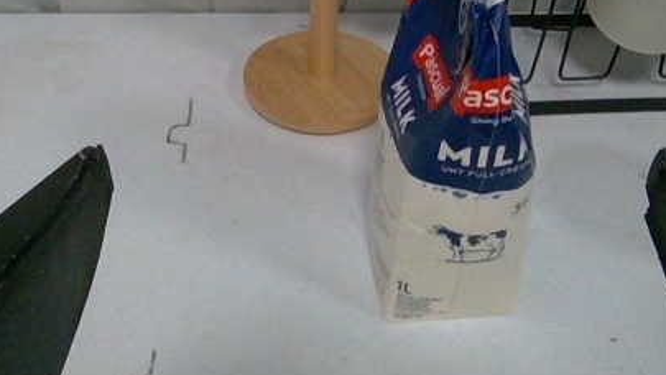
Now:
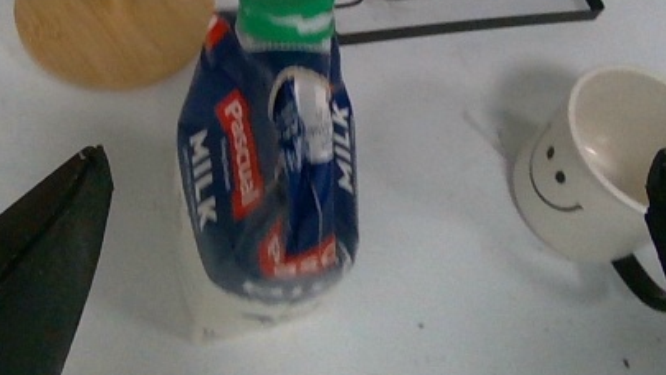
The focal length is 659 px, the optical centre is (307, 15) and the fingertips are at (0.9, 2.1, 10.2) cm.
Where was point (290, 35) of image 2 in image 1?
out of view
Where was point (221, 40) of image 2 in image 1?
out of view
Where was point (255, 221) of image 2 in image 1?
[447, 97]
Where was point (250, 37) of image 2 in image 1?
out of view
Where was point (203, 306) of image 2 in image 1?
[399, 245]
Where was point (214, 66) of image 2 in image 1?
[411, 21]
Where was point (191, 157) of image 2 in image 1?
[393, 96]
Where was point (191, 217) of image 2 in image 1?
[392, 134]
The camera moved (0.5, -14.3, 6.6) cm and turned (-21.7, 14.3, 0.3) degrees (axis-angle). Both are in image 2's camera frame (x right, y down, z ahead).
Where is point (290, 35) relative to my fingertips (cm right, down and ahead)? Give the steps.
In image 1: out of view, so can't triangulate
Depth by eye ~ 19.6 cm
Right of the camera = (x - centre x) * depth / focal length = (290 - 307) * 19.6 / 659 = -0.5 cm
Down from the camera = (y - centre y) * depth / focal length = (35 - 15) * 19.6 / 659 = 0.6 cm
Offset = (right, down, depth) - fingertips = (-0.5, 0.6, 19.6) - (0.9, 2.1, 10.2) = (-1.4, -1.5, 9.4) cm
Between the fingers? no
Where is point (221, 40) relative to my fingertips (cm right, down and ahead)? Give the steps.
In image 1: out of view, so can't triangulate
Depth by eye ~ 24.2 cm
Right of the camera = (x - centre x) * depth / focal length = (221 - 307) * 24.2 / 659 = -3.2 cm
Down from the camera = (y - centre y) * depth / focal length = (40 - 15) * 24.2 / 659 = 0.9 cm
Offset = (right, down, depth) - fingertips = (-3.2, 0.9, 24.2) - (0.9, 2.1, 10.2) = (-4.1, -1.2, 14.0) cm
Between the fingers? no
